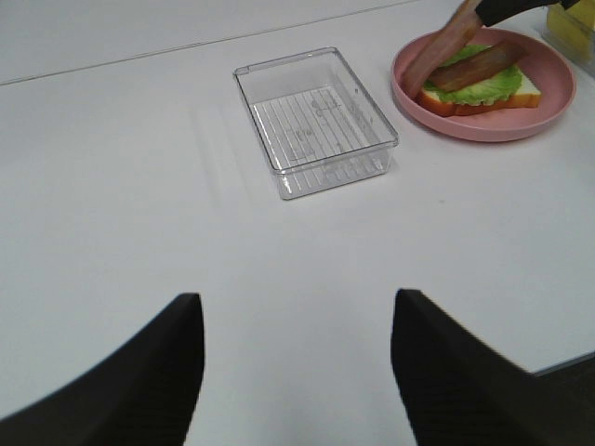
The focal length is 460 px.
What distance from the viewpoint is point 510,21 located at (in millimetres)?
682

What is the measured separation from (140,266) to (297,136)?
231mm

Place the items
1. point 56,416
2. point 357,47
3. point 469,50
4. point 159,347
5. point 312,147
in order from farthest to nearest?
point 357,47 > point 469,50 > point 312,147 > point 159,347 > point 56,416

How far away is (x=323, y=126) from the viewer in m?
0.551

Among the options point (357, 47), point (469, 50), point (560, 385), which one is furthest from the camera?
point (357, 47)

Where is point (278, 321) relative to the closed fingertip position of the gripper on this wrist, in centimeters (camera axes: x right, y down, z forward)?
(-1.4, 6.9, 26.5)

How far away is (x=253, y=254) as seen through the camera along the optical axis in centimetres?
43.4

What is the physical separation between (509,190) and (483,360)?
1.409 feet

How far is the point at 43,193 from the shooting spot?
0.501m

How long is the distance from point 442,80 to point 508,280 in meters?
0.257

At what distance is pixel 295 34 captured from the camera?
27.36 inches

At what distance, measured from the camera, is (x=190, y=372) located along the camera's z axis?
0.106 meters

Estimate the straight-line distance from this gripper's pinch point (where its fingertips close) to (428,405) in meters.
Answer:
0.039

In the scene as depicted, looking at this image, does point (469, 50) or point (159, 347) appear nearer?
point (159, 347)

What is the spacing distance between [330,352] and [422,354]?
282 mm

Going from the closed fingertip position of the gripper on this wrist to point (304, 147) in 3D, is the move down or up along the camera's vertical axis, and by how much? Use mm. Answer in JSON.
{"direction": "up", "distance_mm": 96}

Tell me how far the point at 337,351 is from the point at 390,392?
0.161 ft

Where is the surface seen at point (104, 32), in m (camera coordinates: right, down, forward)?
(-0.299, -0.266, 0.726)

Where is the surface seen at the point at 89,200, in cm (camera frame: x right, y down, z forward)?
(-21.9, -0.3, 49.1)

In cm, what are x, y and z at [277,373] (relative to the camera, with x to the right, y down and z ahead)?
(-1.4, 13.2, 35.7)

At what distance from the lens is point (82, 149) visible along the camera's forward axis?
54.6cm

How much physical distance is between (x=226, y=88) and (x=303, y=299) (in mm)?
334

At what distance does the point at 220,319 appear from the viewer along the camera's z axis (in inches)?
15.36

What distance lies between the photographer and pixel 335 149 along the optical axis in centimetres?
52.4

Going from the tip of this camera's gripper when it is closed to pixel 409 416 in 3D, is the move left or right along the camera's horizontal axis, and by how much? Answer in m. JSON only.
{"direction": "right", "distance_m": 0.027}

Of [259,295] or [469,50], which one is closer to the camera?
[259,295]

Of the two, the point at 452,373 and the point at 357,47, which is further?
the point at 357,47
